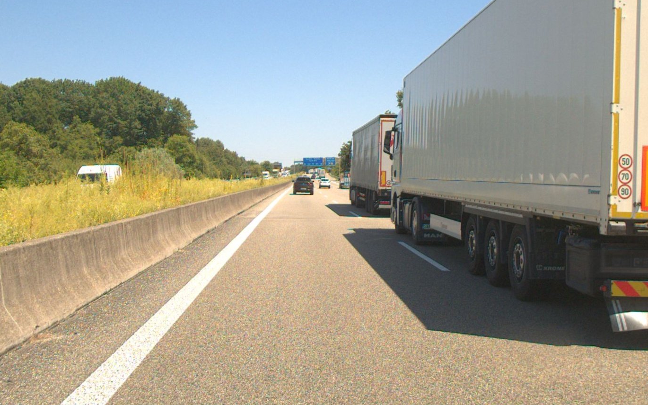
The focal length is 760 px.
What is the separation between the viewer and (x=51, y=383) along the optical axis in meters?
5.67

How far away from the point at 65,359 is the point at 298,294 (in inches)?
160

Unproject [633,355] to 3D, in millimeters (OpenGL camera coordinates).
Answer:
(2730, -1285, -6827)

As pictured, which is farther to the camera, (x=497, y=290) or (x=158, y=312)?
(x=497, y=290)

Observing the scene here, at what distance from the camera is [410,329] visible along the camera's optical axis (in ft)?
25.8

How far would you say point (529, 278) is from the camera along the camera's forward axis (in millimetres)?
9774

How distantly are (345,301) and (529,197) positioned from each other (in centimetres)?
259

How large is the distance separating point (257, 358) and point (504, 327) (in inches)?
111

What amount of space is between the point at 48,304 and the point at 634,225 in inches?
223

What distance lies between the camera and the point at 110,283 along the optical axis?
33.0ft

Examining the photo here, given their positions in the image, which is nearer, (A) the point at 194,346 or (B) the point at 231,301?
(A) the point at 194,346

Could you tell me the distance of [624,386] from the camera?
5810 millimetres

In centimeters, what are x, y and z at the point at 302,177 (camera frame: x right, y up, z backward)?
(-205, 225, -7252)

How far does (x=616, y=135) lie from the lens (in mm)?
6928

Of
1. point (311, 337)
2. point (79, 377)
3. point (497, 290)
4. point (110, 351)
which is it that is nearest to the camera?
point (79, 377)

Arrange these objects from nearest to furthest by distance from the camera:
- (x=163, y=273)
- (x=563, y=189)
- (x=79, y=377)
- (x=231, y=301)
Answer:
1. (x=79, y=377)
2. (x=563, y=189)
3. (x=231, y=301)
4. (x=163, y=273)

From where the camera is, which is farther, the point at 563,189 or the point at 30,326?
the point at 563,189

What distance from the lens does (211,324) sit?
8.03 metres

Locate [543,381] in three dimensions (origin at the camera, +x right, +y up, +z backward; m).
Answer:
(1.70, -1.32, -5.98)

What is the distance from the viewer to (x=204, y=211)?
2157 cm

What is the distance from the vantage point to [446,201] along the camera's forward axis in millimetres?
16756

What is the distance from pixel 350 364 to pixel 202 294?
13.7 ft

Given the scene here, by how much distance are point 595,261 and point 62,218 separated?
276 inches
